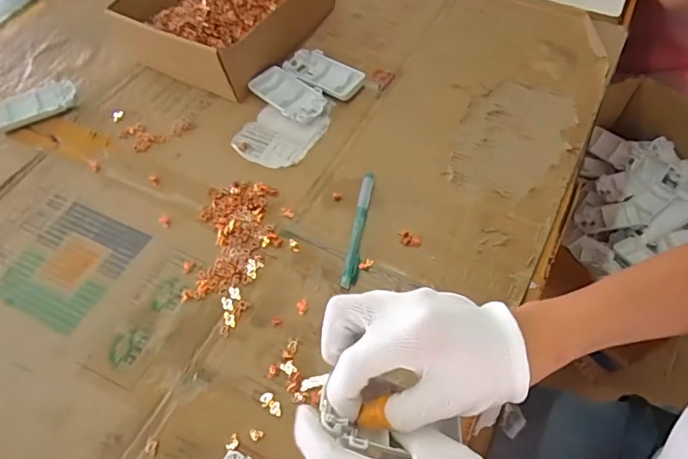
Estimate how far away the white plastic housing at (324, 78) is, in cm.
58.7
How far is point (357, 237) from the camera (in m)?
0.477
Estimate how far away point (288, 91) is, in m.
0.568
